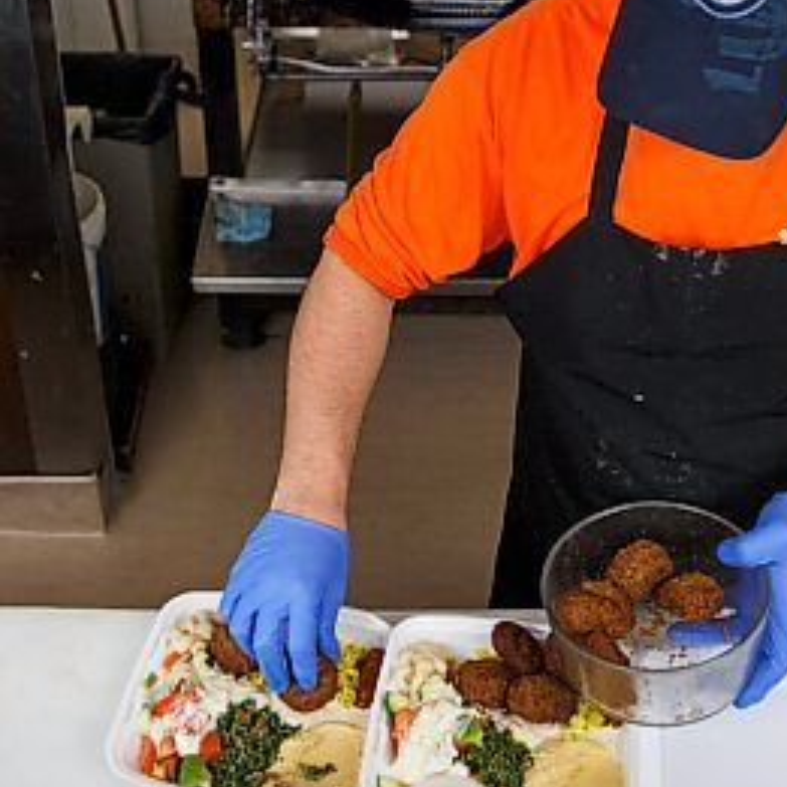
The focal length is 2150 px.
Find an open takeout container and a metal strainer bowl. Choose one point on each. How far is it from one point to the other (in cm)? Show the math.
Open takeout container: at (737, 770), depth ≈ 166.2 cm
Metal strainer bowl: at (658, 637), depth ≈ 160.8 cm
Offset across the image ≈ 12.8 cm
Depth offset = 166.2 - 160.8 = 5.4 cm
Distance = sqrt(offset across the image^2 + depth offset^2) = sqrt(12.8^2 + 5.4^2) = 13.9 cm
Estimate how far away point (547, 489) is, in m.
1.976
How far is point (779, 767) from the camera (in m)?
1.670
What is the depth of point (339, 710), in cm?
169.8
